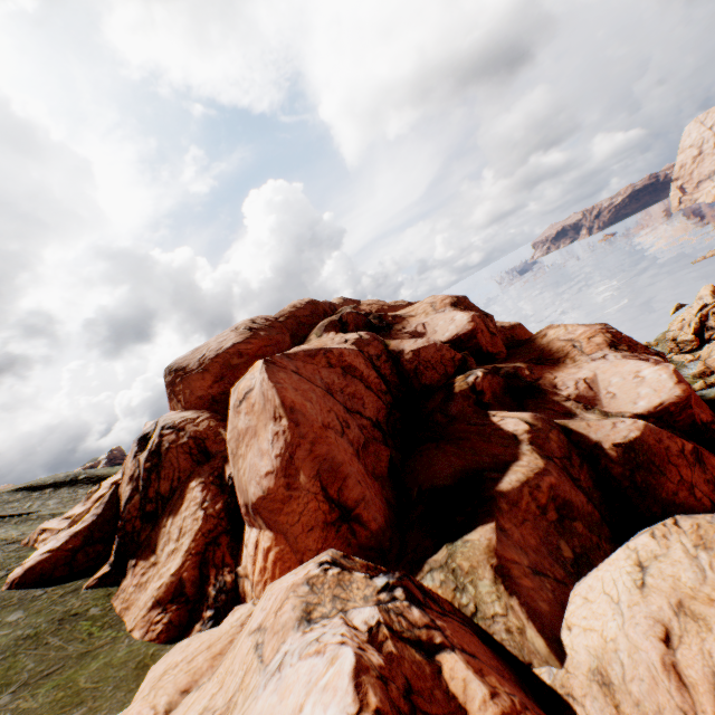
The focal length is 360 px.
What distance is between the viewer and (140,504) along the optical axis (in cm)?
2742

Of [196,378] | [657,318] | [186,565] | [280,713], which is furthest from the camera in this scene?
[657,318]

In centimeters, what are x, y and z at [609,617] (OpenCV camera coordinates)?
(649, 669, 921)

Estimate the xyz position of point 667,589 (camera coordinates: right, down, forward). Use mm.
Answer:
(7432, 5557, 8570)

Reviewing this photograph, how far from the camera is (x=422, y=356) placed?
3070 centimetres

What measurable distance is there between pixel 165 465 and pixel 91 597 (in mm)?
9672

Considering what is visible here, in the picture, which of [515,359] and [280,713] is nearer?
[280,713]

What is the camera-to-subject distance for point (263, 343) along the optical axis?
34781 mm

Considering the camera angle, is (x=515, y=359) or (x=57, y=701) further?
(x=515, y=359)

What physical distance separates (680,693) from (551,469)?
10998 millimetres

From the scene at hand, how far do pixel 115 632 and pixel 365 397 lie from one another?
70.1 feet

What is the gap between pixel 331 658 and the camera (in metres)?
7.16

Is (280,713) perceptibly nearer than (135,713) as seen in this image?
Yes

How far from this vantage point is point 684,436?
915 inches

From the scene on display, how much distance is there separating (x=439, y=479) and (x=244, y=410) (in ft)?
40.4

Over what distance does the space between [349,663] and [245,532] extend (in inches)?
735

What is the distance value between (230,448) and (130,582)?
12.4 meters

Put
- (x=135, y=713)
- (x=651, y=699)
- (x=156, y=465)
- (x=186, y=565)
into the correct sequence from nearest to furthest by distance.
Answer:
(x=651, y=699) → (x=135, y=713) → (x=186, y=565) → (x=156, y=465)

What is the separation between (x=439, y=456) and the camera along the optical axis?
21.6 metres

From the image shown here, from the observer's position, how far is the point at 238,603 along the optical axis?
20.8 meters

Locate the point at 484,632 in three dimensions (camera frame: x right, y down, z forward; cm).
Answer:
(418, 908, 1179)

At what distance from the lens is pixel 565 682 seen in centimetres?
937

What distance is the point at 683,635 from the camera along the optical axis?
7.86 m
